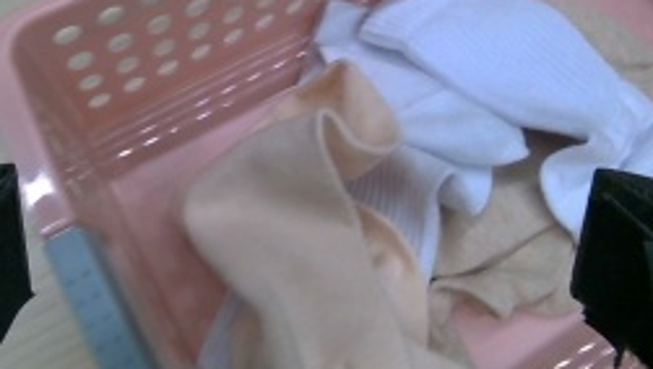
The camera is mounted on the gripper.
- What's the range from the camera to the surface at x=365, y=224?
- 8.4 inches
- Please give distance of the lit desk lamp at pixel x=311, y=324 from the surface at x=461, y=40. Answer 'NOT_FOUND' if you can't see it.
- NOT_FOUND
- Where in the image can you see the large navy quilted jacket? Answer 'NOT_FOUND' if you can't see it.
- NOT_FOUND
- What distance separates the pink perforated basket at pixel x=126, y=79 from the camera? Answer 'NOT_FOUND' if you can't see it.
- 8.1 inches
